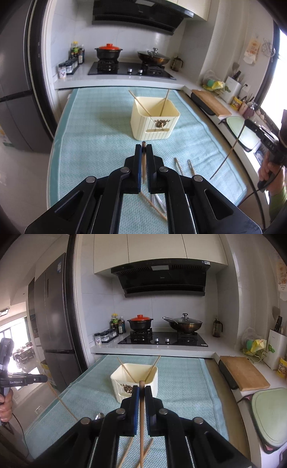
Ranking the surface at x=128, y=322 and the surface at x=67, y=403 by depth, the farther comes out as the surface at x=128, y=322.
Of the surface at x=50, y=324 and the surface at x=148, y=373, the one with the larger depth is the surface at x=50, y=324.
Between the surface at x=215, y=372 and the fridge at x=55, y=318, the lens is nearest to the surface at x=215, y=372.
The surface at x=149, y=343 sits 91.2 cm from the camera.
The surface at x=51, y=355 has a depth from the camera of 114.7 cm.
